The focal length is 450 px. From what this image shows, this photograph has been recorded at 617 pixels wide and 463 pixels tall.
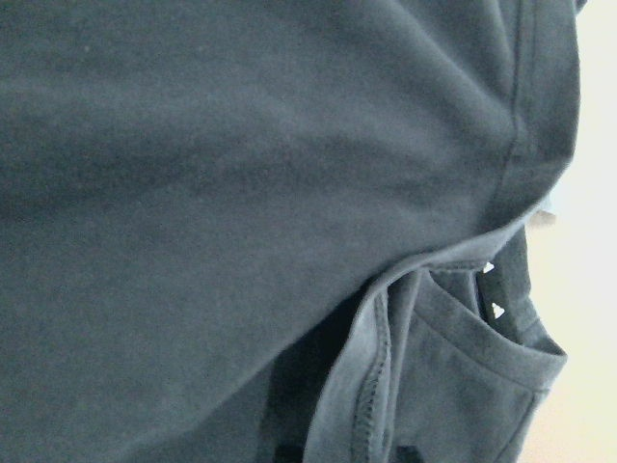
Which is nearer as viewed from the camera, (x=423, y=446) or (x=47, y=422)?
(x=47, y=422)

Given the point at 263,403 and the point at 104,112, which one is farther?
the point at 263,403

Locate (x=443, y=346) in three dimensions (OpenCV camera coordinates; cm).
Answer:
(5.2, 4.5, 17.2)

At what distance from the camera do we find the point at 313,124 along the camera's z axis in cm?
13.8

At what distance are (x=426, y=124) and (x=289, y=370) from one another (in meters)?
0.10

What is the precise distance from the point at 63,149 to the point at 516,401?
17.7cm

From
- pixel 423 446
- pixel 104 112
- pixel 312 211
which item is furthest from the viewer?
pixel 423 446

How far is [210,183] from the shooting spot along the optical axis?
132 mm

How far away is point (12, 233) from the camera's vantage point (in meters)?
0.12

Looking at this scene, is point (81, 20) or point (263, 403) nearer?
point (81, 20)

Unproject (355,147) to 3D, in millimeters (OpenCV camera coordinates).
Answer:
(15, -27, 143)

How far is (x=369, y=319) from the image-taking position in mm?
143

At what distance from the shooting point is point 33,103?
113mm

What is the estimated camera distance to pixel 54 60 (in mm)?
118

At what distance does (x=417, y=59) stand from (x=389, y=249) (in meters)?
0.07

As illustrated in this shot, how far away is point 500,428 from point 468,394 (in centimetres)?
1.8

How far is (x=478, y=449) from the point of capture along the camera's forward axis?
0.563 ft

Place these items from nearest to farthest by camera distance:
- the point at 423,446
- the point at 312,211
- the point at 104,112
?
the point at 104,112, the point at 312,211, the point at 423,446

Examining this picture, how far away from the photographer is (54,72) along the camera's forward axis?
11.7 cm

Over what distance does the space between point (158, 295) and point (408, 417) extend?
103 millimetres

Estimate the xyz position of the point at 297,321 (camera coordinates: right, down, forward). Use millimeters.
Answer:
(-4, 28, 138)

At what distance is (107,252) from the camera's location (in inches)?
5.01
